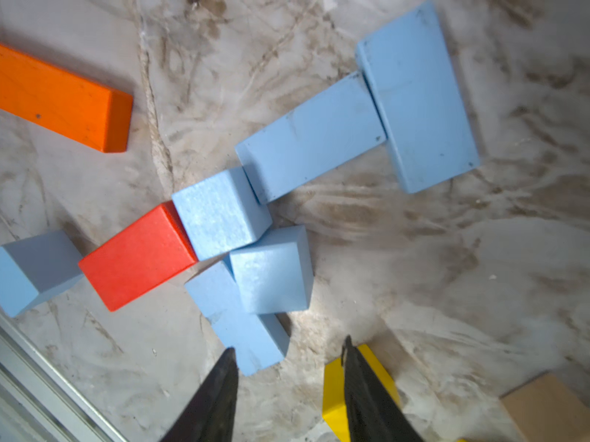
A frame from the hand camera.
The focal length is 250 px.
1. In a left-right flipped copy of this image, is the red block at x=134, y=256 to the left or right of the gripper?
right
2. Hit the red block at x=134, y=256 from its left side, as seen in the image: would it move toward the picture's middle?
yes
